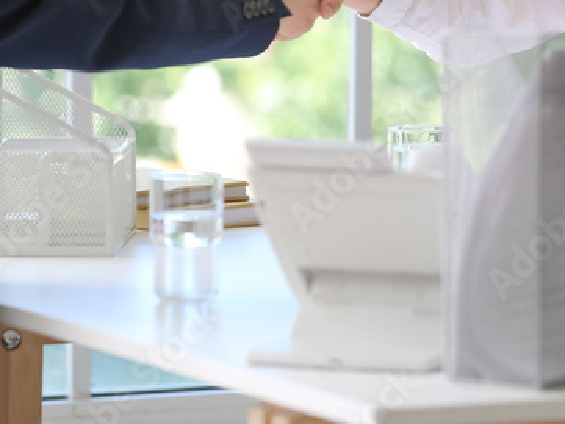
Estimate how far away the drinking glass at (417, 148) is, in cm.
467.3
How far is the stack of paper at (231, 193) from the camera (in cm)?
481.4
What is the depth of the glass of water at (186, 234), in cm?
436.5
